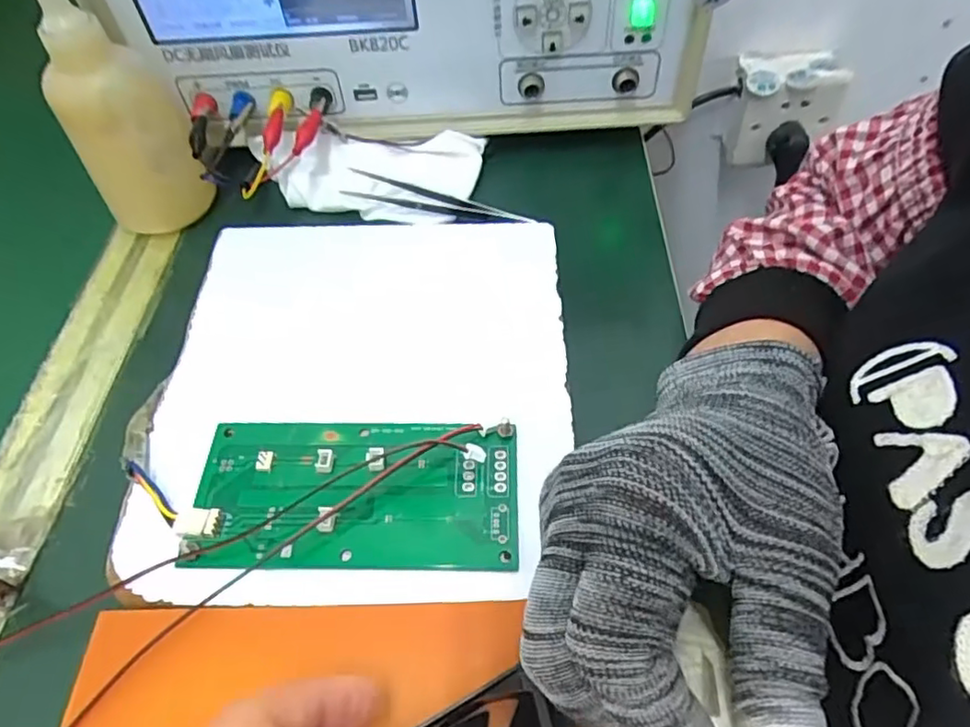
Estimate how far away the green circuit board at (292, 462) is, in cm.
25.6
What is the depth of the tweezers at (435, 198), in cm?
37.4
